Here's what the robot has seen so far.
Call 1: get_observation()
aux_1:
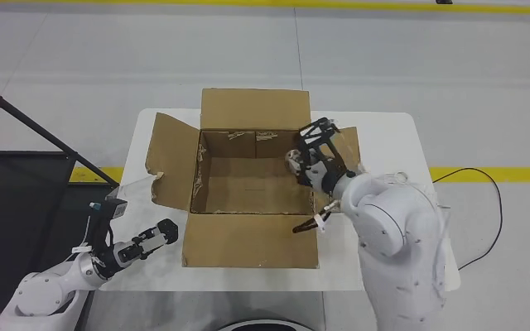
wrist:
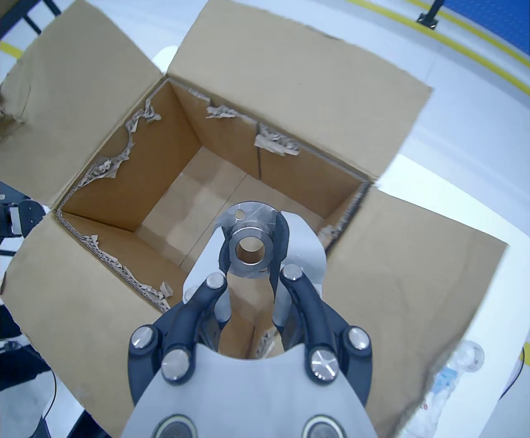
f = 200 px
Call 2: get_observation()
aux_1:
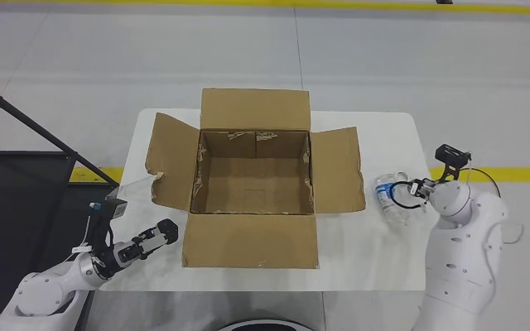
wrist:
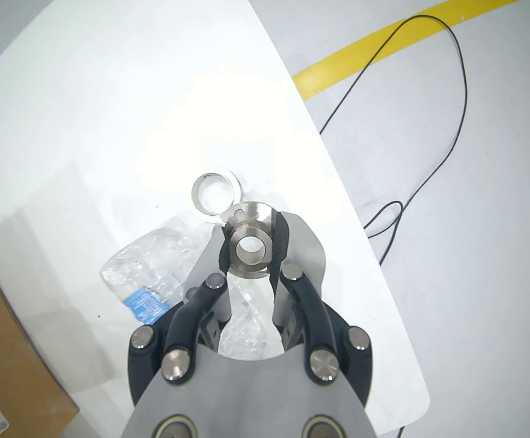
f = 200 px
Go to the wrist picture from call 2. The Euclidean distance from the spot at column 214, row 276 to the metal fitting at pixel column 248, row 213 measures 4.9 centimeters.
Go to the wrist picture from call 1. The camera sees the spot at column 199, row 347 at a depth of 6.4 centimeters.
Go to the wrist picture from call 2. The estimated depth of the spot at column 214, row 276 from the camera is 8.7 centimeters.
